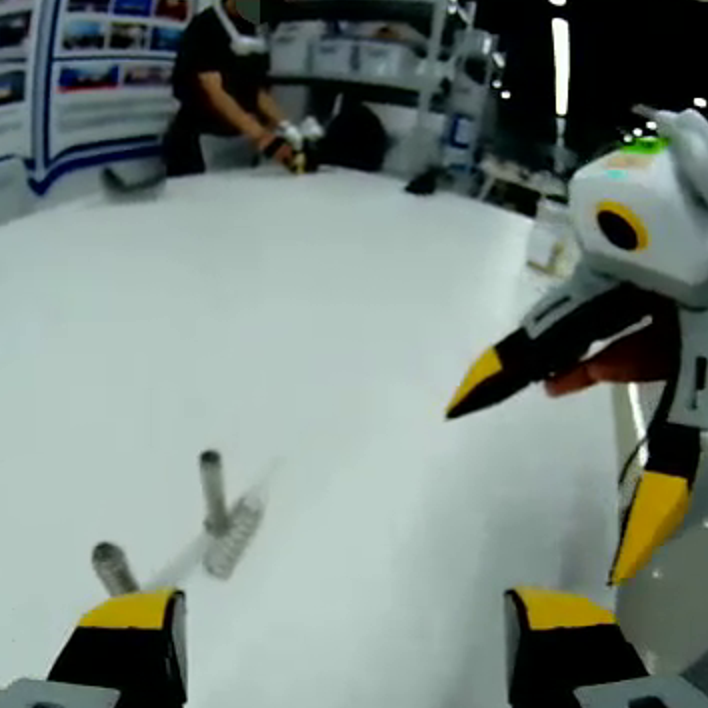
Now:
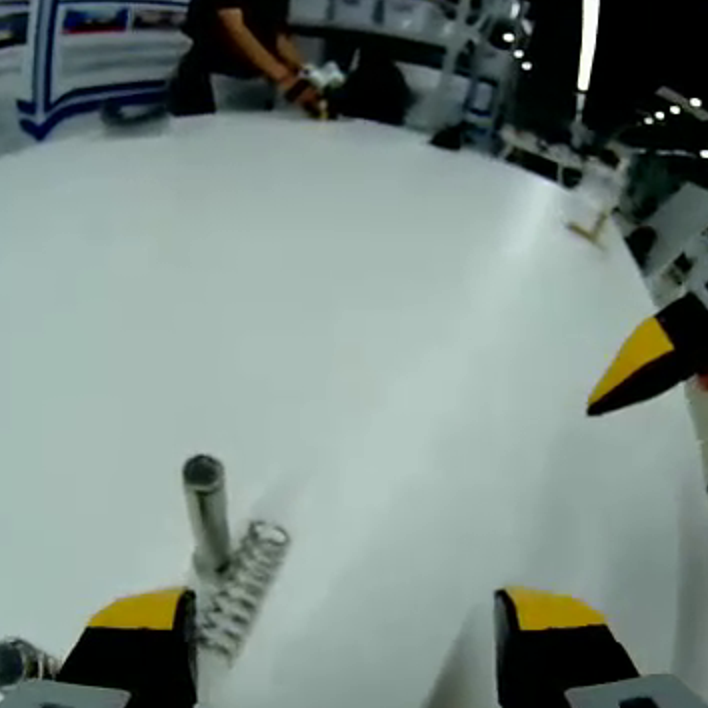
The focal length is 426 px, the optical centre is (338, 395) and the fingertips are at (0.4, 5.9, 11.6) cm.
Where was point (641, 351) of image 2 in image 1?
[480, 372]
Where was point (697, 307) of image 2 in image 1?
[524, 336]
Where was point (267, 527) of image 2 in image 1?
[250, 503]
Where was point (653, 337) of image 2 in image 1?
[489, 361]
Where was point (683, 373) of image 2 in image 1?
[516, 385]
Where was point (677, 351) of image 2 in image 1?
[505, 370]
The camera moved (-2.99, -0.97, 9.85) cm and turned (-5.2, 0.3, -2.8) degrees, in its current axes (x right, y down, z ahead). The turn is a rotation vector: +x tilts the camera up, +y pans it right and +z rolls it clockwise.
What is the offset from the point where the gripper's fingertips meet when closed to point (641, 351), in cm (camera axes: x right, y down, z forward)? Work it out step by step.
Match in image 1: (480, 372)
Lens distortion: too large to triangulate
Depth: about 13.8 cm
Right of the camera: about 12.1 cm
Down from the camera: about -1.8 cm
Offset = (right, down, depth) - fingertips = (12.1, -1.8, 13.8) - (0.4, 5.9, 11.6) = (11.7, -7.7, 2.2) cm
Between the fingers? no
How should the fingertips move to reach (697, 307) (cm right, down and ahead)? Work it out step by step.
Match in image 1: (524, 336)
Lens distortion: too large to triangulate
Depth: about 12.3 cm
Right of the camera: about 14.4 cm
Down from the camera: about -3.6 cm
Offset = (right, down, depth) - fingertips = (14.4, -3.6, 12.3) - (0.4, 5.9, 11.6) = (14.0, -9.5, 0.7) cm
Between the fingers? no
